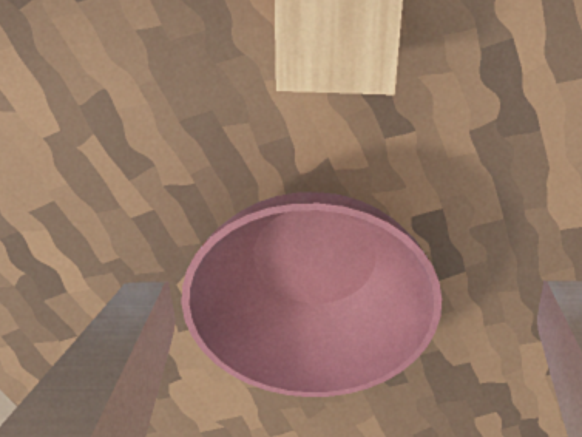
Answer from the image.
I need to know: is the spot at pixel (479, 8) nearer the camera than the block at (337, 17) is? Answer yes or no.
no

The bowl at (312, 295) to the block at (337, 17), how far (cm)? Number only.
14.6

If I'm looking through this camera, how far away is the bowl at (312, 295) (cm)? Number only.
30.6

